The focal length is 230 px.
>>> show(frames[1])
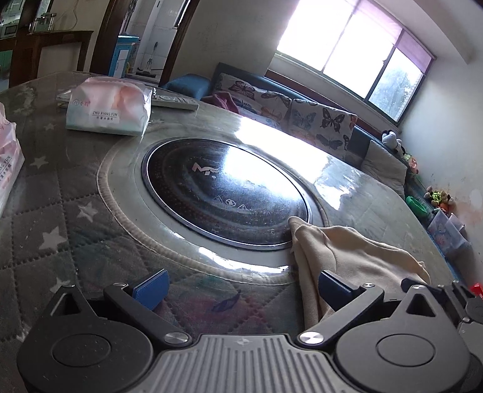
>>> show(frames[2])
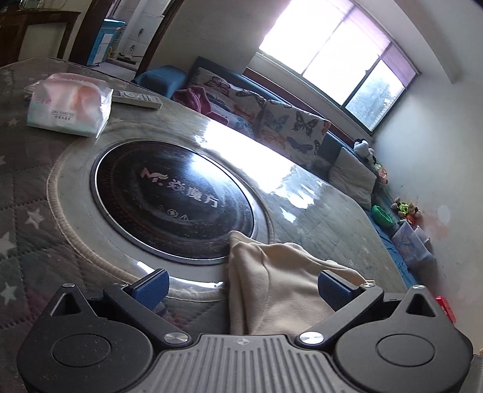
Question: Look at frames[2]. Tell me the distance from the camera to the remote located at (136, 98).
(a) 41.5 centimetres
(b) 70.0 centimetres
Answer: a

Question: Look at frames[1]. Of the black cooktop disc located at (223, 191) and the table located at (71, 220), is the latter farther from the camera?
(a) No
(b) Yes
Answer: a

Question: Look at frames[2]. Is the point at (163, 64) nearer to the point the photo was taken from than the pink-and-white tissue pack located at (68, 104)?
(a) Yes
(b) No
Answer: b

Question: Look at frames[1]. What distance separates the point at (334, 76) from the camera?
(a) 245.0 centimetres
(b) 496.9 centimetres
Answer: a

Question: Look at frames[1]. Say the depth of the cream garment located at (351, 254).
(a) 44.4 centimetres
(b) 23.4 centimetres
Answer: b

